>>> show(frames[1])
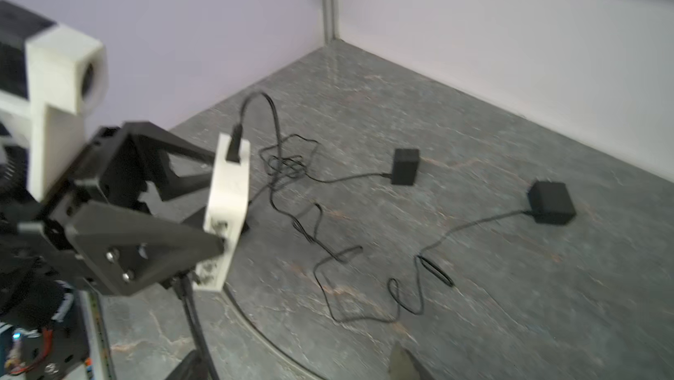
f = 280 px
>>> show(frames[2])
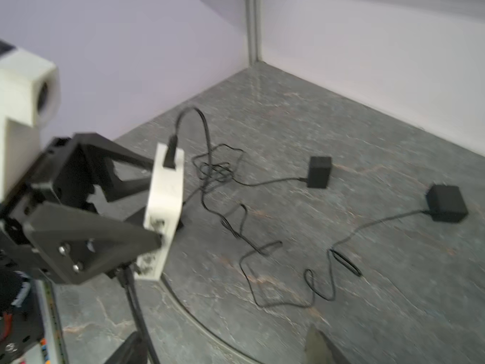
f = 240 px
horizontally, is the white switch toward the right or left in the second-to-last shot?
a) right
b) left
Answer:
b
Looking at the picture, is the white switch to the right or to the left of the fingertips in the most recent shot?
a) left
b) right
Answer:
a
